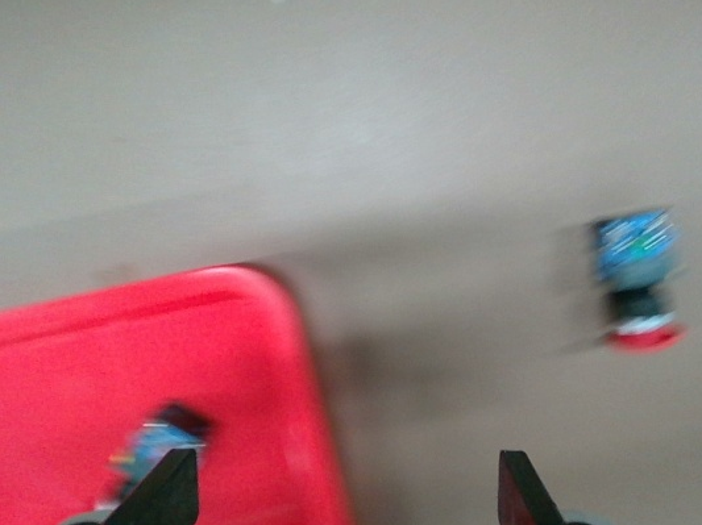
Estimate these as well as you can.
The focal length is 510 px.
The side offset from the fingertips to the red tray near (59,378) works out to 18.5 cm left.
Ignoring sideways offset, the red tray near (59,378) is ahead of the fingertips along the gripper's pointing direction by 14.0 cm.
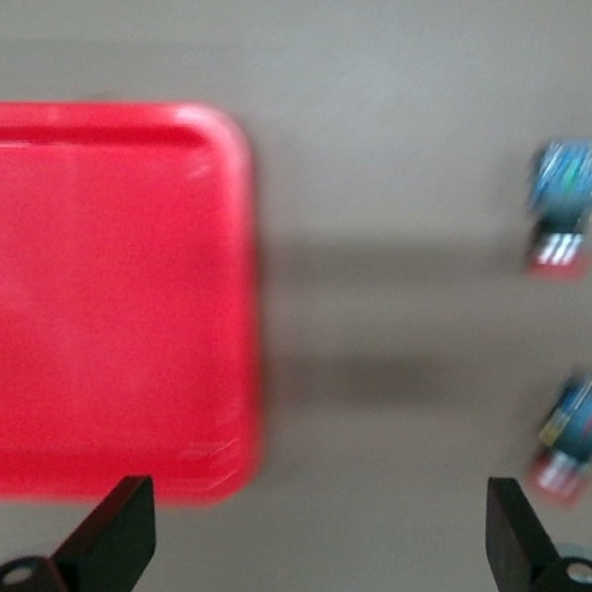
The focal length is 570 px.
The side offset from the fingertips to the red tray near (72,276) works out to 18.2 cm left.
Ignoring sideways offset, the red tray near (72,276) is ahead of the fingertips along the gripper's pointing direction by 21.8 cm.
